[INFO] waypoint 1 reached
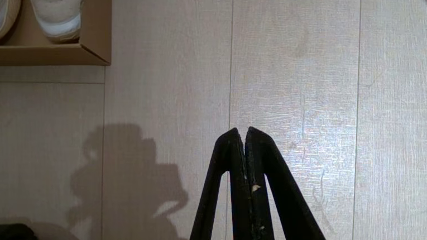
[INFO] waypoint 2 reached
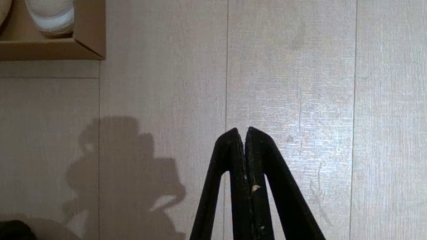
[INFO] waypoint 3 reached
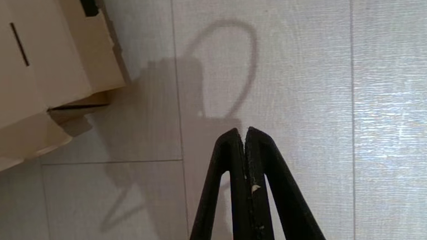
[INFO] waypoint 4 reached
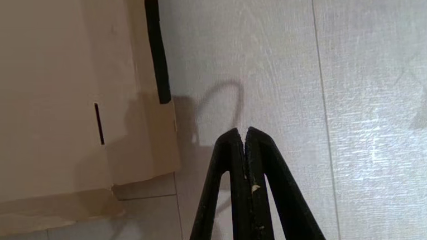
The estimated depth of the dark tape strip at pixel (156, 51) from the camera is 0.39 metres.
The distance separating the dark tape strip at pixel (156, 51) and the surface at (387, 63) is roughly 0.27 metres.
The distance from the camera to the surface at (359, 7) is 0.44 metres.
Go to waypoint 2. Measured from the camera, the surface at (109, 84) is 0.59 metres away.
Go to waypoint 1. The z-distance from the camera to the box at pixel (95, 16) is 0.53 metres.
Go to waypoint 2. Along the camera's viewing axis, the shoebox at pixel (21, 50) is 0.51 metres out.
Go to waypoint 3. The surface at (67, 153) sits 0.49 metres from the camera.
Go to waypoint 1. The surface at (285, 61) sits 0.58 metres from the camera.
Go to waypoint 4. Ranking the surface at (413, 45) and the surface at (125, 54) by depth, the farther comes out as the surface at (413, 45).
